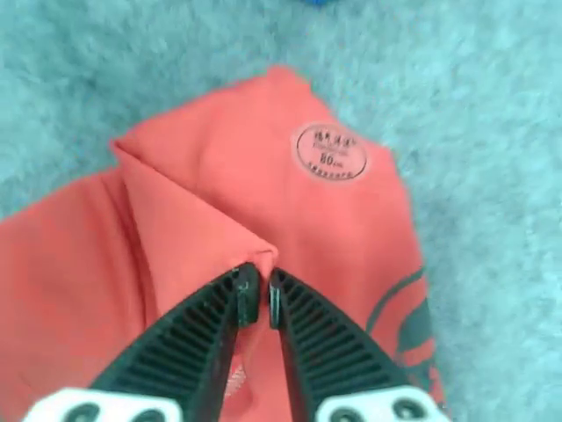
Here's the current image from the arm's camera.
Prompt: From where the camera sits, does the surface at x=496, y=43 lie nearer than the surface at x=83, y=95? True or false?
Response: false

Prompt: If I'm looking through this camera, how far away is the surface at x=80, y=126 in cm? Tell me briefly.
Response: Approximately 17.9 cm.

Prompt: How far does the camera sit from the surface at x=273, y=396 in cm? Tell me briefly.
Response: Close to 16.7 cm.

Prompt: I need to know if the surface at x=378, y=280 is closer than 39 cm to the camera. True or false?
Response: true

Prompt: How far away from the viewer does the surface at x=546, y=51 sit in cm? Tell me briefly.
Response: It's roughly 21.4 cm from the lens.

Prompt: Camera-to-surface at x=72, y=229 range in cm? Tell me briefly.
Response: 16.4 cm.

